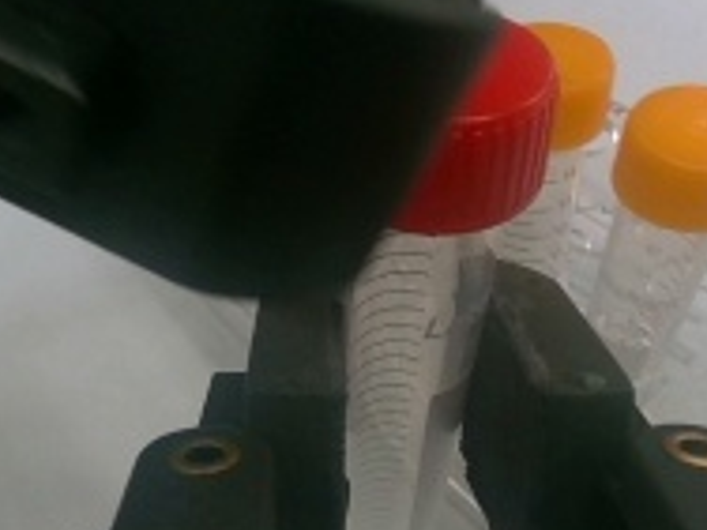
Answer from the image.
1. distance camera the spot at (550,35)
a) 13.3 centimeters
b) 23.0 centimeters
a
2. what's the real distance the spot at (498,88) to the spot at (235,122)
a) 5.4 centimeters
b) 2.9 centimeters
b
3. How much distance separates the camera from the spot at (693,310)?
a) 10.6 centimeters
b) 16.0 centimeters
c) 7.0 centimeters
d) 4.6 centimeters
b
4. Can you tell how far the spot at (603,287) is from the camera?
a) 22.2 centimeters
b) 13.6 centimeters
b
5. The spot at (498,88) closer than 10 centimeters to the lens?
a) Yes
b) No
a
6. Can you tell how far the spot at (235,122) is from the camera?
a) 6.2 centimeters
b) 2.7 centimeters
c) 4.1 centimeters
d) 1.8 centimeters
c
